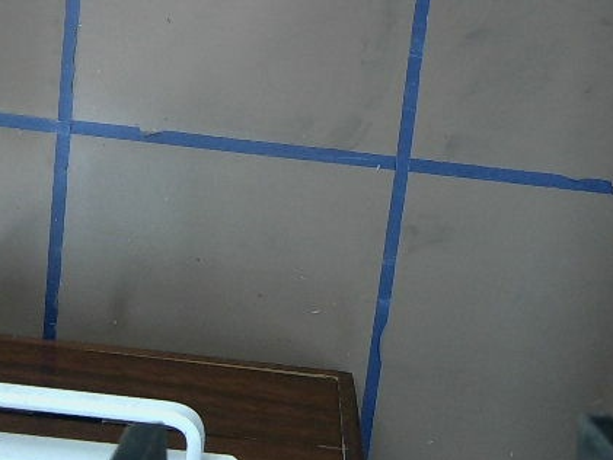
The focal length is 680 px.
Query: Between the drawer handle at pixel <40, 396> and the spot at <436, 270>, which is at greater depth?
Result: That would be the spot at <436, 270>.
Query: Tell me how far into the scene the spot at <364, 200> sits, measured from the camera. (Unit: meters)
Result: Estimated at 0.484 meters.
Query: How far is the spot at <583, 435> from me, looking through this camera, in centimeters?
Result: Its depth is about 14.5 centimeters.
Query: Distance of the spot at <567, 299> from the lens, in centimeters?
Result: Roughly 49.5 centimeters from the viewpoint.
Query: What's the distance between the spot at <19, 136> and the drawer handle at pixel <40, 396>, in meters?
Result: About 0.215 meters, straight-line.
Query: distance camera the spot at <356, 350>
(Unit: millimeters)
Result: It's 506 millimeters away.
